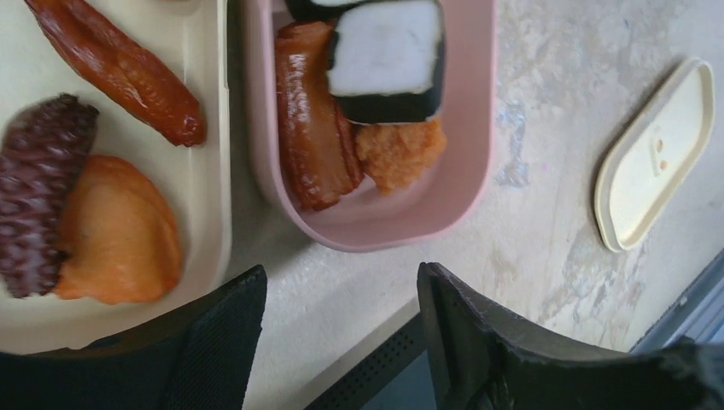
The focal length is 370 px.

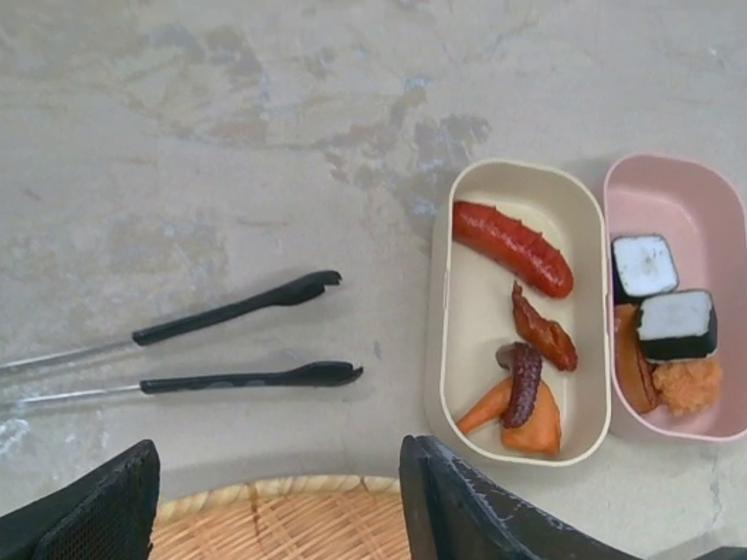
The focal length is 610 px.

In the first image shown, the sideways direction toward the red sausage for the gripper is left.
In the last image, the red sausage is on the right.
